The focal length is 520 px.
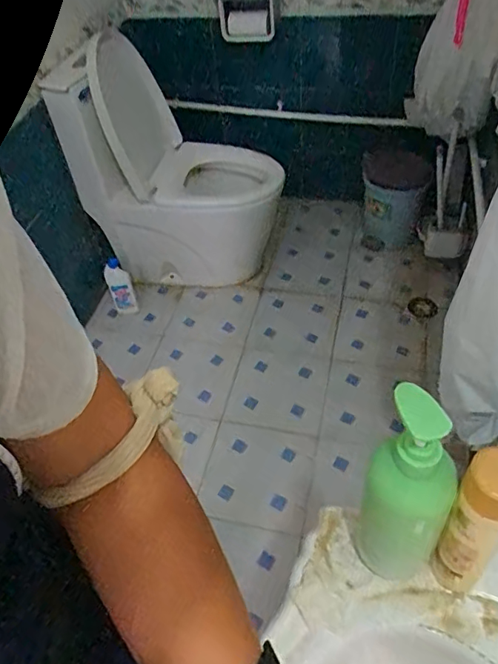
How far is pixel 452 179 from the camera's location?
5.159 feet

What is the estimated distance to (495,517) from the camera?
401 mm

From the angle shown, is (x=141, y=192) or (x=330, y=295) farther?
(x=330, y=295)

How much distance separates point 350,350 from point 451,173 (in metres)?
0.62

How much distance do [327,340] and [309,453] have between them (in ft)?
1.44

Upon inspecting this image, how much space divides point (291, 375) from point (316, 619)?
120.8 centimetres

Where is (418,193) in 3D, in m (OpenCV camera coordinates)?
(0.572, -0.467, 1.765)

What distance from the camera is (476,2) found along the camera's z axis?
3.158 feet

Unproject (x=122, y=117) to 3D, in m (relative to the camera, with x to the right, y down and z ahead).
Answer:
(-0.441, -0.748, 1.822)

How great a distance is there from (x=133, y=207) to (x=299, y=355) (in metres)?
0.75

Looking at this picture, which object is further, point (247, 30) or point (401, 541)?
point (247, 30)

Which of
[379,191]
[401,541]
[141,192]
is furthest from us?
[379,191]

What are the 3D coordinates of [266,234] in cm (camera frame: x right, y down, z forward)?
(6.6, -37.0, 198.4)

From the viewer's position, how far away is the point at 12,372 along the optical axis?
10.73 inches

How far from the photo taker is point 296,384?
5.582 feet

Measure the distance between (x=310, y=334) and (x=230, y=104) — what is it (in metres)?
0.95

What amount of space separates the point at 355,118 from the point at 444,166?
444 mm

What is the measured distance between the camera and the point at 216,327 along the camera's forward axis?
1.86 m

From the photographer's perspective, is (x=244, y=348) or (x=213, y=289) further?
(x=213, y=289)

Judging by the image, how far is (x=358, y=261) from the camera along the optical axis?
84.64 inches

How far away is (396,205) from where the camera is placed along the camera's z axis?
1.89 meters

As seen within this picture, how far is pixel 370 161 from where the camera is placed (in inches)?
73.35

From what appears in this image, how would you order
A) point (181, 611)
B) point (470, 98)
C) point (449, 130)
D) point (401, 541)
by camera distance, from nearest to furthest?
1. point (181, 611)
2. point (401, 541)
3. point (470, 98)
4. point (449, 130)
